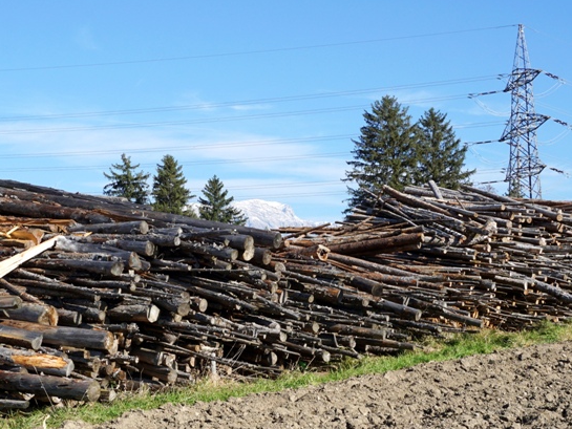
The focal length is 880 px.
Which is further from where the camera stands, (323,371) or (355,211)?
(355,211)

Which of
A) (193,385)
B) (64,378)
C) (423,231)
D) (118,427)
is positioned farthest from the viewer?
(423,231)

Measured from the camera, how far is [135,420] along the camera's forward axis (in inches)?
282

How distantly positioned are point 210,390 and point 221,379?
2.69 feet

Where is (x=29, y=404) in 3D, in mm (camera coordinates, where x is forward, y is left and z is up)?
(8385, 2515, -1870)

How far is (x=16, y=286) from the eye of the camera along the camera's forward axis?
9.81 meters

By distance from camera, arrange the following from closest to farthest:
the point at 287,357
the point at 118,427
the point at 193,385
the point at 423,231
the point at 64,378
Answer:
the point at 118,427, the point at 64,378, the point at 193,385, the point at 287,357, the point at 423,231

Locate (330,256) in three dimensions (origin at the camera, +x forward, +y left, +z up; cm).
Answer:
(1353, -66, -65)

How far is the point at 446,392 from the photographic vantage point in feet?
26.9

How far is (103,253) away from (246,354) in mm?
2427

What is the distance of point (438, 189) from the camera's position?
1826 centimetres

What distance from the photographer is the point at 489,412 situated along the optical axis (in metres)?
6.67

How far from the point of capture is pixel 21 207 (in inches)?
501

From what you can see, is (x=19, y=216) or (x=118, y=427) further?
(x=19, y=216)

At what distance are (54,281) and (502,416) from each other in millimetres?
5455

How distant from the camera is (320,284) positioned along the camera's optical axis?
39.9 ft

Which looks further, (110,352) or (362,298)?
(362,298)

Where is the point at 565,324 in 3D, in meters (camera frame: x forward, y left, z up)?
(15.53, -4.75, -1.90)

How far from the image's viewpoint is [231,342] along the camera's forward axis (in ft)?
35.5

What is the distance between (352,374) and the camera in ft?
35.7

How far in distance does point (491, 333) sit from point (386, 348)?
102 inches

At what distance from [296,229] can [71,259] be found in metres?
6.14

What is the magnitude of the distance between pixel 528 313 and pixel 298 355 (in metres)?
6.37
